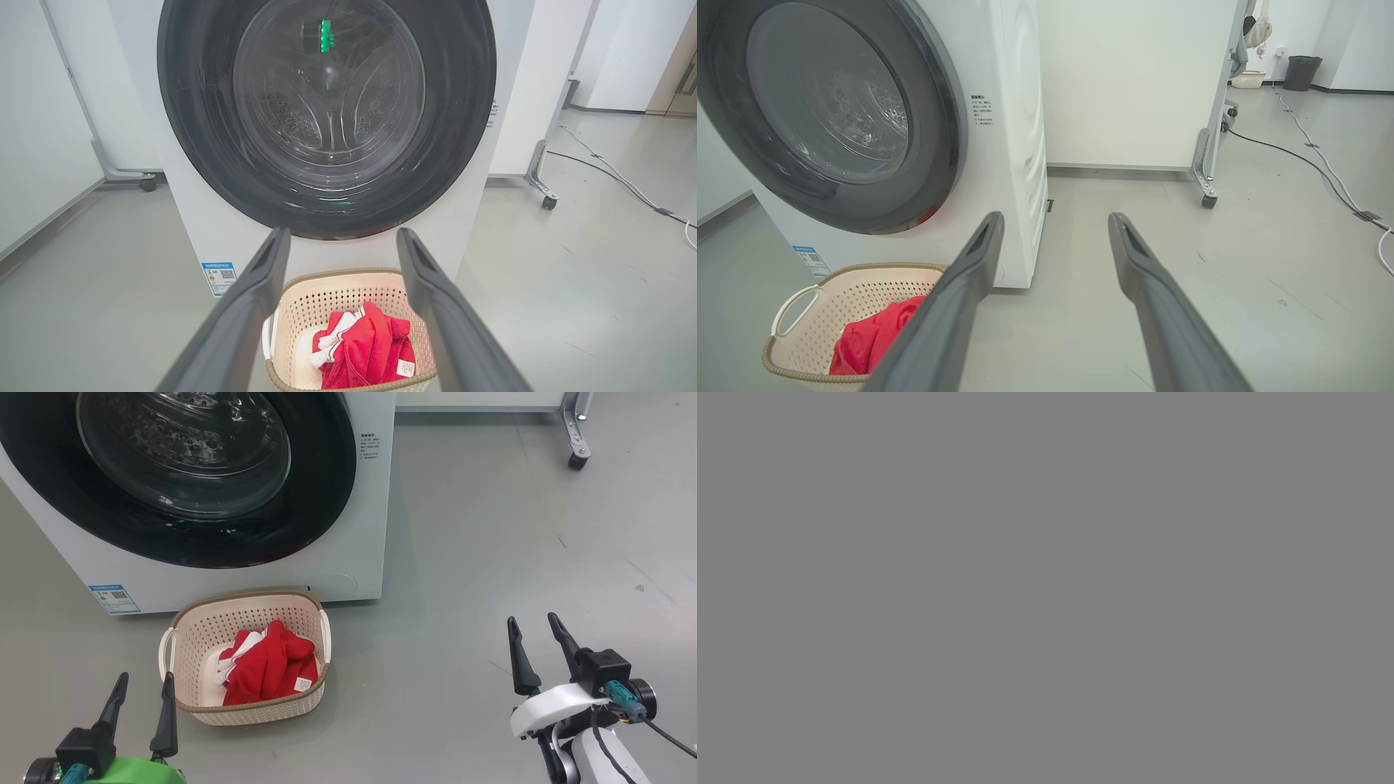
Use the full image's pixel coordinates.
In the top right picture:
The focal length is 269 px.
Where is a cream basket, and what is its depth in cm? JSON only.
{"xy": [833, 289], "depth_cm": 51.9}
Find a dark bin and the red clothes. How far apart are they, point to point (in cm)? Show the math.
Dark bin: pixel (1301, 70), depth ≈ 223.1 cm
Red clothes: pixel (872, 337), depth ≈ 42.9 cm
Offset across the image ≈ 287.6 cm
Depth offset = 223.1 - 42.9 = 180.2 cm
Total distance = sqrt(offset across the image^2 + depth offset^2) = sqrt(287.6^2 + 180.2^2) = 339.4 cm
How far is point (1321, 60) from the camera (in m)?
2.20
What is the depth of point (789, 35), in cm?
38.4
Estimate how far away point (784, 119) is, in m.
0.46
